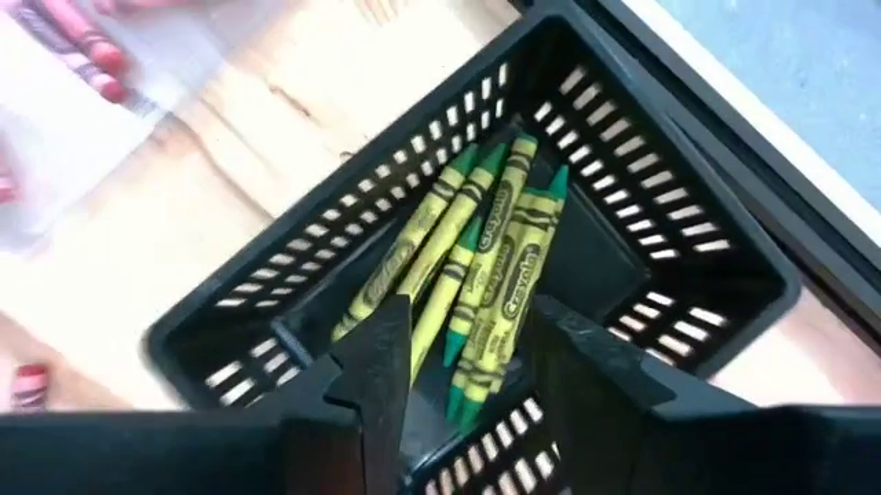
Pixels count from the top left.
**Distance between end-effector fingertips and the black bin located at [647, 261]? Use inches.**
3.7 inches

